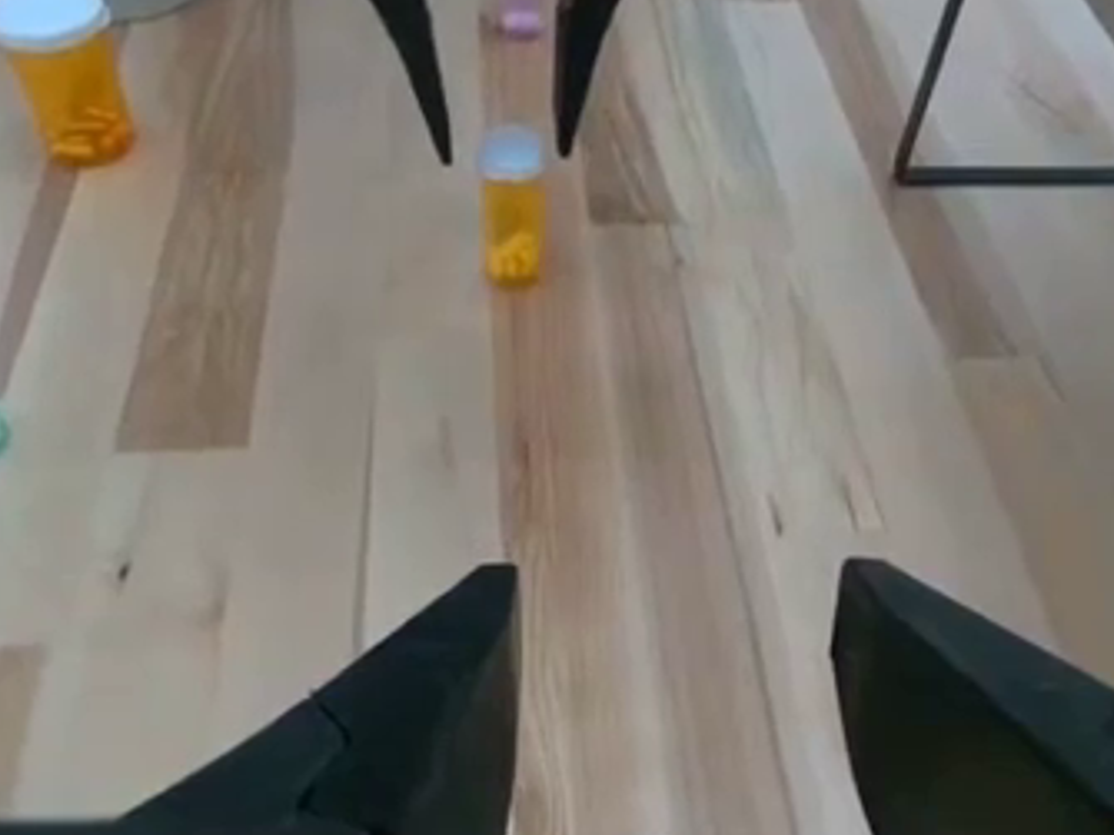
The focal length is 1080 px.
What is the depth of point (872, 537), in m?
0.365
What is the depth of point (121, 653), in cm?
32.5
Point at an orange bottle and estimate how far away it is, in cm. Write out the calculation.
Location: (51, 24)
Edges: (24, 92), (113, 48)
Span in the image = sqrt((113 - 24)**2 + (92 - 48)**2) = 99 px
Actual span ~ 4.1 cm
Distance = focal length * actual span / span in the image = 1080 * 4.1 / 99 = 44.7 cm
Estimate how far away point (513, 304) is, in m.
0.429
